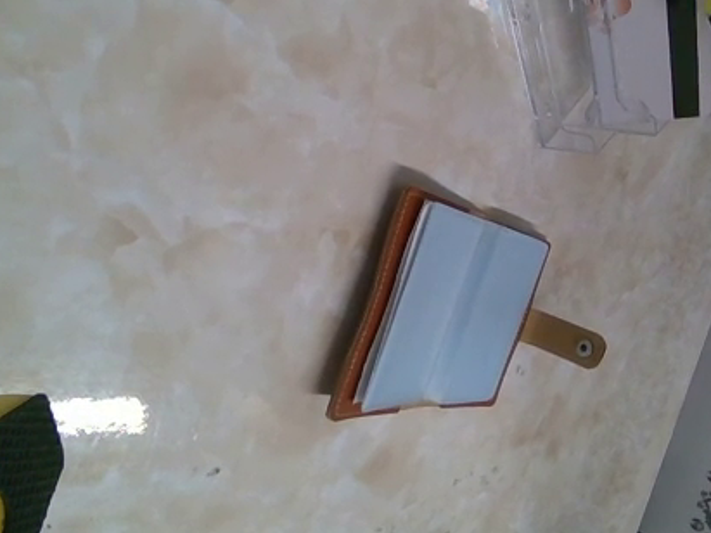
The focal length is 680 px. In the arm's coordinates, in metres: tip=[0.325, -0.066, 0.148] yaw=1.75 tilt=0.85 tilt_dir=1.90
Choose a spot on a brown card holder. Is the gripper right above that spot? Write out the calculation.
Brown card holder: pixel (571, 343)
Spot straight below the gripper: (7, 200)
Error right in the image ≈ 0.272 m
Error up in the image ≈ -0.155 m
Image right, in the arm's axes = (cos(yaw), sin(yaw)) = (cos(1.75), sin(1.75)) = (-0.178, 0.984)
Image up, in the arm's axes = (-sin(yaw), cos(yaw)) = (-0.984, -0.178)
Move = error right × image right + error up × image up = 0.272 × (-0.178, 0.984) + (-0.155) × (-0.984, -0.178) = (0.104, 0.295) m
Goal = tip + move = (0.325, -0.066) + (0.104, 0.295) = (0.429, 0.229) m
Length of the move = √(0.104² + 0.295²) = 0.313 m
Lined up (within 0.02 m)? 0.313 ≥ 0.02, so no
